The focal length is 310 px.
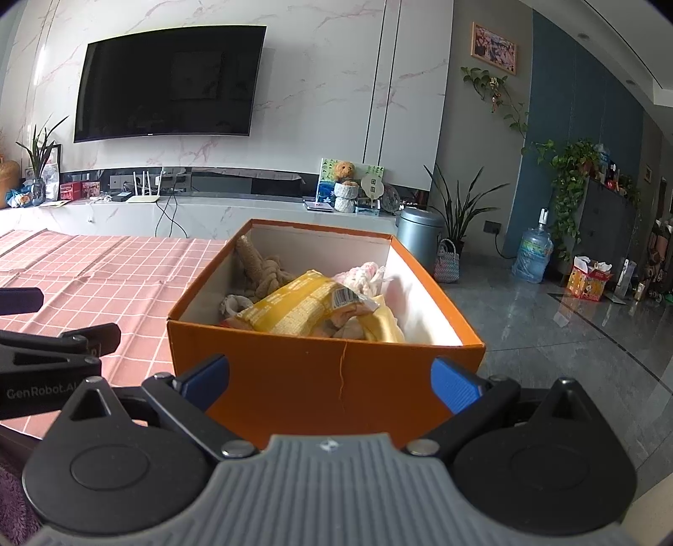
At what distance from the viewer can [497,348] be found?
1.182m

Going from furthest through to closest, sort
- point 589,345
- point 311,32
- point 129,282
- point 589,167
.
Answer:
point 589,167 > point 311,32 > point 589,345 > point 129,282

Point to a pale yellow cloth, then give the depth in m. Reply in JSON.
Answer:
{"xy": [381, 324], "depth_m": 0.268}

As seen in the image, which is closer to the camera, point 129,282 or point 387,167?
point 129,282

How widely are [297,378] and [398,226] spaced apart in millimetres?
1547

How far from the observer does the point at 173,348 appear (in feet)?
0.570

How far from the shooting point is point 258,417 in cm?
20.1

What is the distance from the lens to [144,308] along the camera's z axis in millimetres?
376

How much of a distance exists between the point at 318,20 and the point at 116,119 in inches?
52.91

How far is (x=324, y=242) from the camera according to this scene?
0.444 m

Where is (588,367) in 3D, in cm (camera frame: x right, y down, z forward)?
(119.1, 39.3, 105.9)

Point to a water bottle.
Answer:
(532, 256)

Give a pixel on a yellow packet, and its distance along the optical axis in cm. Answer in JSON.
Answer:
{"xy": [295, 309], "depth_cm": 24.4}

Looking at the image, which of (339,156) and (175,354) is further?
(339,156)

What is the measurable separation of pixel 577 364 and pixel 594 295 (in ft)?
4.456

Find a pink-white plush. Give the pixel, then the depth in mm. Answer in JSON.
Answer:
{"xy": [366, 273], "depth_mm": 361}

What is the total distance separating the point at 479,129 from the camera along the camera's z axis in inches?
72.19

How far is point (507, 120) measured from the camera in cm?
181.3

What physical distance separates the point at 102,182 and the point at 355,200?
1.650 metres

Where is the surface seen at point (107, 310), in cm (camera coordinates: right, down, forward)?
(-30.8, 3.7, 35.4)

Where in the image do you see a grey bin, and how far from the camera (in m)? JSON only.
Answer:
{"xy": [419, 235], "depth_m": 1.563}

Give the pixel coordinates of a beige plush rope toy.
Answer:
[257, 269]

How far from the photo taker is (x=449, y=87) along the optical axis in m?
1.702
